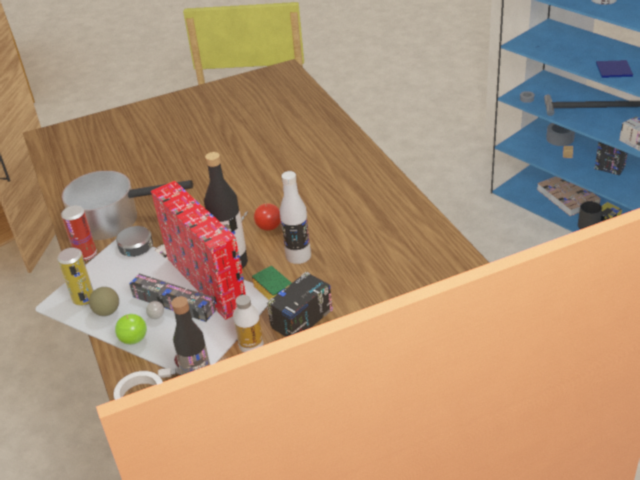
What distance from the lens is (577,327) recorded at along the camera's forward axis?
4.381 ft

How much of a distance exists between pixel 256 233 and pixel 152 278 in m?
0.302

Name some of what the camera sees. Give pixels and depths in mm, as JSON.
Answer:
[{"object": "can", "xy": [134, 241], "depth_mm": 2083}, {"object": "ball", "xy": [155, 310], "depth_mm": 1889}]

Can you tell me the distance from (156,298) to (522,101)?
6.030 feet

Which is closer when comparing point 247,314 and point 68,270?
point 247,314

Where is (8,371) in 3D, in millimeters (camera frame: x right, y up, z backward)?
(-1067, -451, -2964)

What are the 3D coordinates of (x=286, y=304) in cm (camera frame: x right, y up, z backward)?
(-7.0, -13.5, -181.2)

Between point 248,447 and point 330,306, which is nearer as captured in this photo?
point 248,447

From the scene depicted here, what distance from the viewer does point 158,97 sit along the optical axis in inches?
106.71

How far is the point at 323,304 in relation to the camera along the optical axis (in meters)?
1.861

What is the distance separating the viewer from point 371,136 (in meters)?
3.952

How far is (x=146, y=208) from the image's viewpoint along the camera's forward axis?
2.251 metres

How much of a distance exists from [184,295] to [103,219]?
1.196ft

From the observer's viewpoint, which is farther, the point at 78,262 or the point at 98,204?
the point at 98,204

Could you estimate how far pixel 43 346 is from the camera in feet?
9.994

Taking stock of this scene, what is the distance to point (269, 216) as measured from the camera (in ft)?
6.876

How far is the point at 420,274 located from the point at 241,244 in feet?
1.366

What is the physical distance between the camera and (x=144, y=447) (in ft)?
3.581
